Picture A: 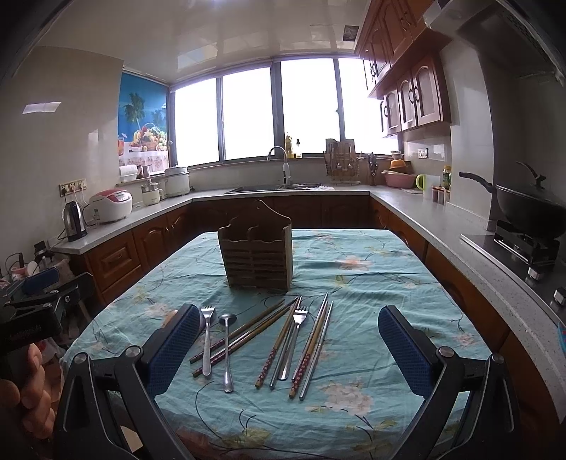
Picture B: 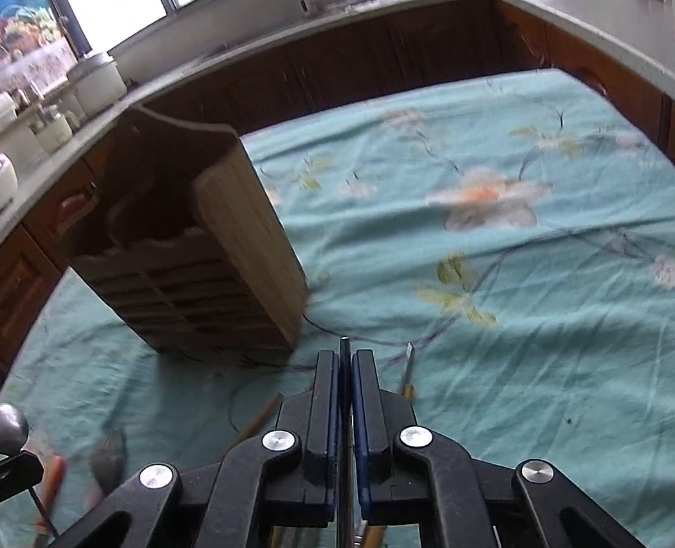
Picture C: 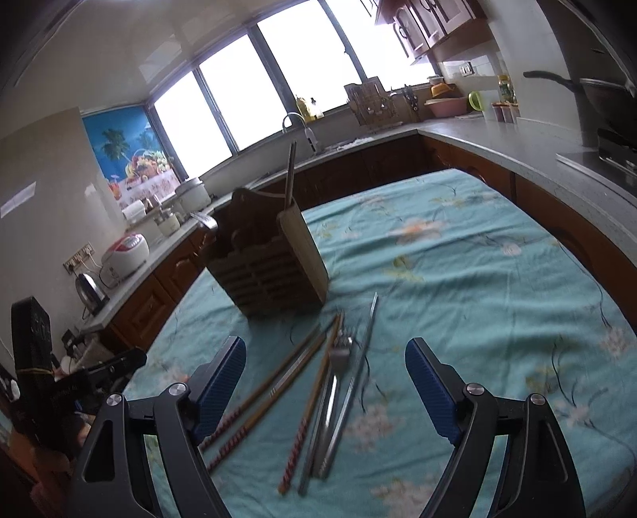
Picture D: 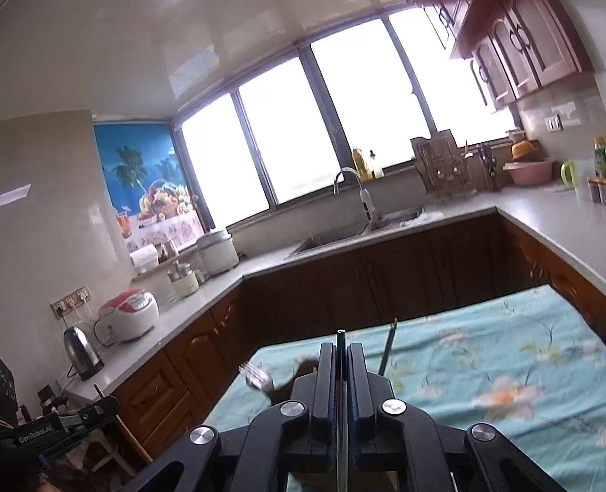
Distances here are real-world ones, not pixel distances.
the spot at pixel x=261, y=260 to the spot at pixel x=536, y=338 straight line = 1.663 metres
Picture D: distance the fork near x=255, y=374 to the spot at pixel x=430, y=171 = 1.517 metres
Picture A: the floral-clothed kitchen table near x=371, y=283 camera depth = 0.453 metres
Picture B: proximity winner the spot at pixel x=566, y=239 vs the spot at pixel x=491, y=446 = the spot at pixel x=491, y=446
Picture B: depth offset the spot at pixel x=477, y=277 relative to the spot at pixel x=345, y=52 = -0.905 metres
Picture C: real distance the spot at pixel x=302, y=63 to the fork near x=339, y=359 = 2.211 metres
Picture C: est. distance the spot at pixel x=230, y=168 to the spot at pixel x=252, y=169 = 0.220 metres
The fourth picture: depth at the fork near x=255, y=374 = 0.343 metres
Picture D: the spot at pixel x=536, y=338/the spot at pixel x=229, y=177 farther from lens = the spot at pixel x=229, y=177
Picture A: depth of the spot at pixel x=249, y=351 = 0.301 metres
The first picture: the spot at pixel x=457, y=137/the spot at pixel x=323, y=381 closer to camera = the spot at pixel x=323, y=381
